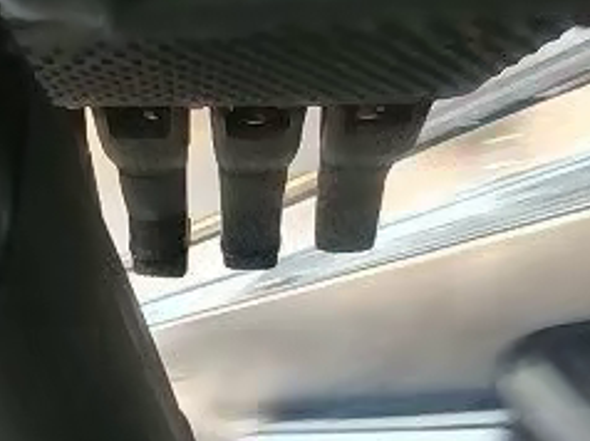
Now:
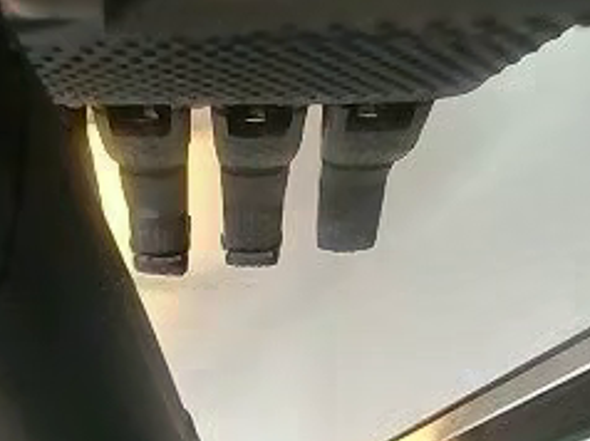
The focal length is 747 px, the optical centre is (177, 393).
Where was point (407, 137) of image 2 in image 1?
on the gripper
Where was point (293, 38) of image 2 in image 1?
on the gripper
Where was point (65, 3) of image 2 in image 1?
on the gripper
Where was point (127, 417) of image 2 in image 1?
on the gripper
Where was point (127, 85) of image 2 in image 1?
on the gripper
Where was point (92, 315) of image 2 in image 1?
on the gripper
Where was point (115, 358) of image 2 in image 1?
on the gripper
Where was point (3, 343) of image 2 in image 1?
on the gripper
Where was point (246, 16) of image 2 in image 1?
on the gripper
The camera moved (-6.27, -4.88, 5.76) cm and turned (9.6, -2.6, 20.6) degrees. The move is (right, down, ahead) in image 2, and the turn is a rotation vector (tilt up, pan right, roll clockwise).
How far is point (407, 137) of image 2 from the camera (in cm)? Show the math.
In image 1: it moves with the camera, so can't triangulate
Depth by eye ≈ 12.0 cm
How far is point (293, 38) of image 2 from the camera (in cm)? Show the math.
In image 1: it moves with the camera, so can't triangulate
Depth by eye ≈ 6.6 cm
